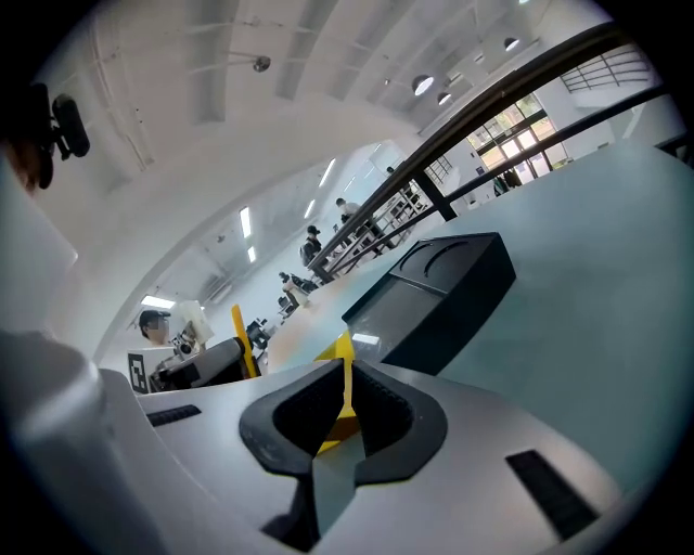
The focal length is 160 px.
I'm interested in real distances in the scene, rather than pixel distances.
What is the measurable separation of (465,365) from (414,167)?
70.8 cm

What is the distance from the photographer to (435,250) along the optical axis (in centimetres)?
25.8

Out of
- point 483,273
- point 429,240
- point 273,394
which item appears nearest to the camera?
point 273,394

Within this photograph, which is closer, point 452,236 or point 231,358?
point 231,358

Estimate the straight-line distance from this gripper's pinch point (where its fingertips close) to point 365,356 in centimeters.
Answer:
10.4

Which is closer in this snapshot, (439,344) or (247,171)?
(439,344)

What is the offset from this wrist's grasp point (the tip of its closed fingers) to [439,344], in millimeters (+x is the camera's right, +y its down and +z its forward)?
(117, 26, 68)

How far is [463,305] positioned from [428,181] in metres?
0.644

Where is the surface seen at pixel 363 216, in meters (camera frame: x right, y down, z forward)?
(0.098, -0.381, 0.968)

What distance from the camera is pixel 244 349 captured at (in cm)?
15.4

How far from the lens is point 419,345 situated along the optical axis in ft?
0.561

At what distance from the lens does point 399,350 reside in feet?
0.555

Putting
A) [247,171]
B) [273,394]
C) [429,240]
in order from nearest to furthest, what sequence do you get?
[273,394] → [429,240] → [247,171]

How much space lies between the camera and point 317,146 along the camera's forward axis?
92.81 inches

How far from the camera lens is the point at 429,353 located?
0.175 metres

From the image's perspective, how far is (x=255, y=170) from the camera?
1802 millimetres

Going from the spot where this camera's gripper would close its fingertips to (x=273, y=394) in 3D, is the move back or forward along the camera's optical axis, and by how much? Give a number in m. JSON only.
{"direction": "back", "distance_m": 0.047}

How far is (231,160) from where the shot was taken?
1607 millimetres

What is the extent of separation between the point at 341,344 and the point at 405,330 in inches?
8.14

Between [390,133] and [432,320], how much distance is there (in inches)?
210.78

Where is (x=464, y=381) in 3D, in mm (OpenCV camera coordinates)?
(135, 119, 148)

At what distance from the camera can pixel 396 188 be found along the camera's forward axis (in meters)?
0.703

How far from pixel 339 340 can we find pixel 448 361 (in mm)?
227

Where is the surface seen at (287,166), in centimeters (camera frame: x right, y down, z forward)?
(-87.9, -164.6, 206.4)

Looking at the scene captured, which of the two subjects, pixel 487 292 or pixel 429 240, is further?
pixel 429 240

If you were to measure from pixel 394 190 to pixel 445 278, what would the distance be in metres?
0.687

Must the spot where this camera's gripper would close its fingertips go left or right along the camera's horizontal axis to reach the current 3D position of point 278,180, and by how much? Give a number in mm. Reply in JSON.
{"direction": "left", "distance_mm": 961}
